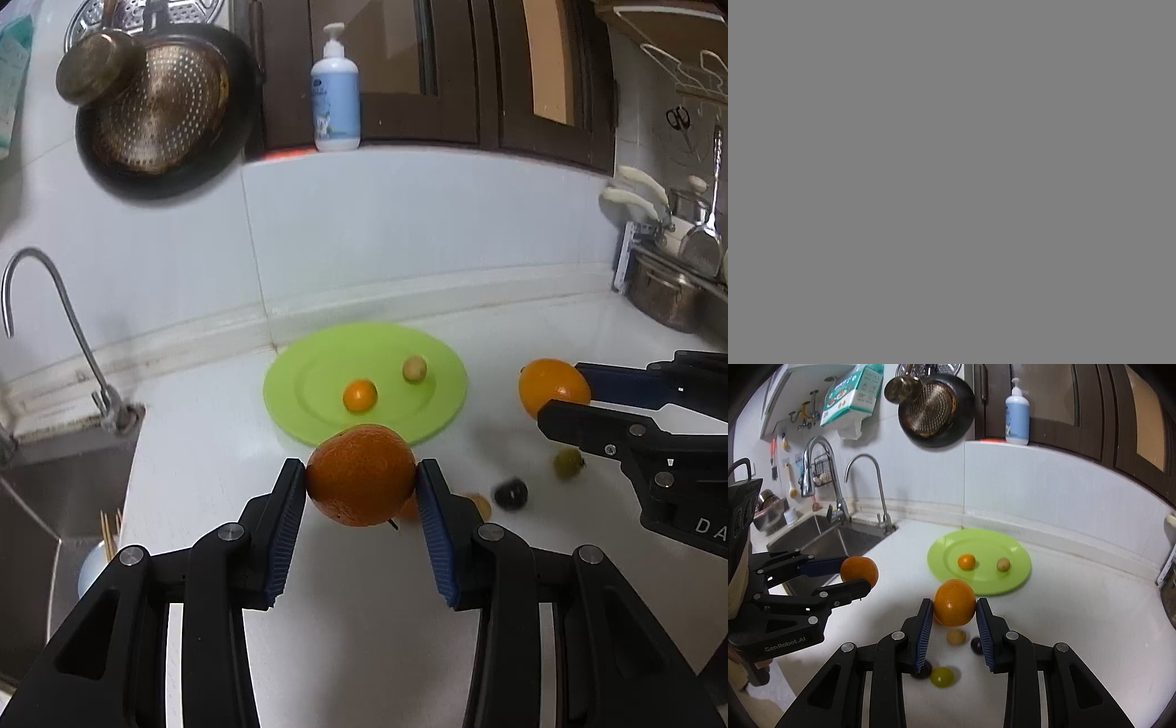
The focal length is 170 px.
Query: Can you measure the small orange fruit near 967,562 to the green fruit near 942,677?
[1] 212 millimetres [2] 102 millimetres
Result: 1
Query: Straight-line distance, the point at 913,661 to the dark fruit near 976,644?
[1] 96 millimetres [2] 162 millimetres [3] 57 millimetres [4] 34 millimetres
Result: 2
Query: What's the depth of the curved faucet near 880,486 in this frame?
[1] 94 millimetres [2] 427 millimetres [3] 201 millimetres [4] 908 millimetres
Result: 2
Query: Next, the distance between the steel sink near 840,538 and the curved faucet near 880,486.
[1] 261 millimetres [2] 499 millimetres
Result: 1
